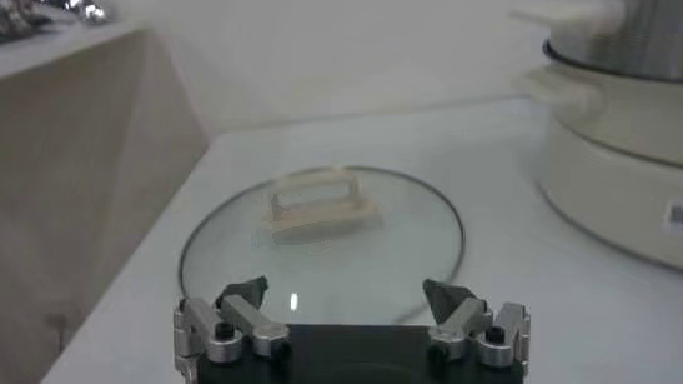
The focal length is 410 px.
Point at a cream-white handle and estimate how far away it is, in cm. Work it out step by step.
Position in the image: (589, 15)
Endpoints: (510, 15), (624, 15)
Size in pixels = 624 - 510 = 114 px
Physical size ≈ 8.3 cm
Distance = focal length * physical size / size in pixels = 410 * 8.3 / 114 = 29.9 cm
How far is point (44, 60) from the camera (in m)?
0.437
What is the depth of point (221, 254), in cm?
42.2
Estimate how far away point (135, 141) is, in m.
0.748
